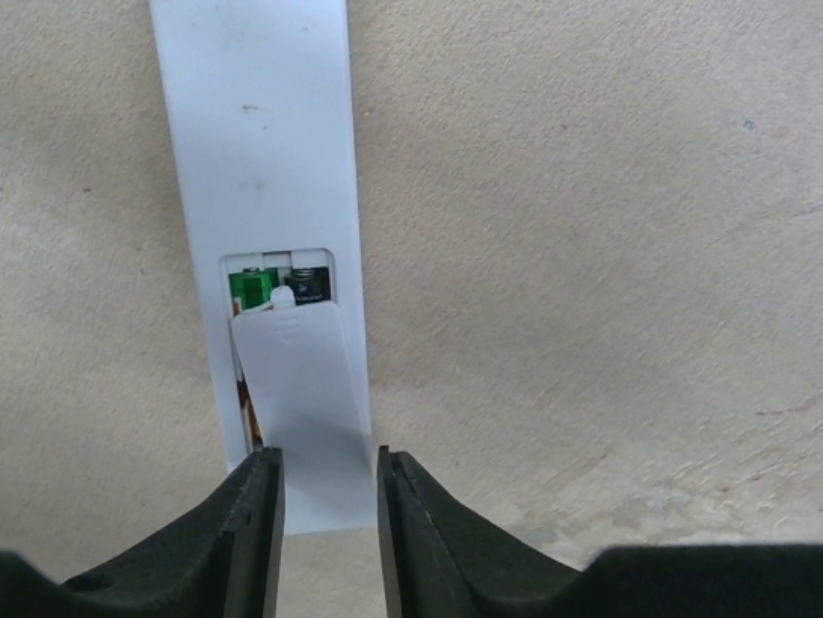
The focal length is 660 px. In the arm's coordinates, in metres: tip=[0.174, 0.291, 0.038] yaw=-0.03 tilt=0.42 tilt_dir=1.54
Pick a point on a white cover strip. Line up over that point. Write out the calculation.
White cover strip: at (301, 384)
Going straight down, the gripper lands at: (331, 449)
Error right in the image ≈ -0.007 m
Error up in the image ≈ 0.018 m
Image right, in the arm's axes = (cos(yaw), sin(yaw)) = (cos(-0.03), sin(-0.03)) = (1.000, -0.030)
Image up, in the arm's axes = (-sin(yaw), cos(yaw)) = (0.030, 1.000)
Move = error right × image right + error up × image up = -0.007 × (1.000, -0.030) + 0.018 × (0.030, 1.000) = (-0.006, 0.018) m
New position = tip + move = (0.174, 0.291) + (-0.006, 0.018) = (0.168, 0.309) m
Length of the move = √((-0.006)² + 0.018²) = 0.019 m
Lined up before moving (within 0.02 m)? 0.019 < 0.02, so yes
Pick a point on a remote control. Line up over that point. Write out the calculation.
Remote control: at (252, 136)
Going straight down, the gripper lands at: (331, 449)
Error right in the image ≈ -0.014 m
Error up in the image ≈ 0.070 m
Image right, in the arm's axes = (cos(yaw), sin(yaw)) = (cos(-0.03), sin(-0.03)) = (1.000, -0.030)
Image up, in the arm's axes = (-sin(yaw), cos(yaw)) = (0.030, 1.000)
Move = error right × image right + error up × image up = -0.014 × (1.000, -0.030) + 0.070 × (0.030, 1.000) = (-0.012, 0.070) m
New position = tip + move = (0.174, 0.291) + (-0.012, 0.070) = (0.162, 0.361) m
Length of the move = √((-0.012)² + 0.070²) = 0.071 m
Lined up before moving (within 0.02 m)? 0.071 ≥ 0.02, so no
